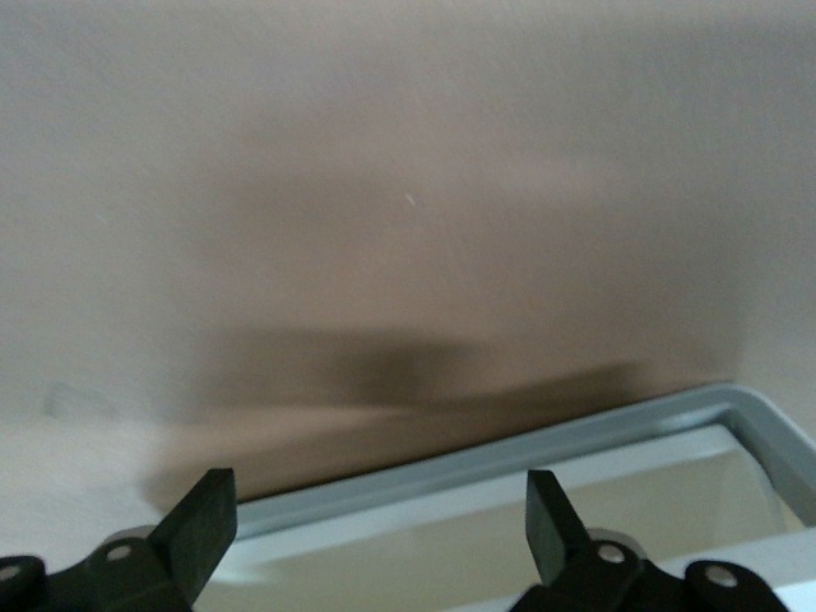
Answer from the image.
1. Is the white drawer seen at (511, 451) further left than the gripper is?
No.
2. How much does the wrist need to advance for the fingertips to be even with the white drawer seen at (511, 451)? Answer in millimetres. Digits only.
41
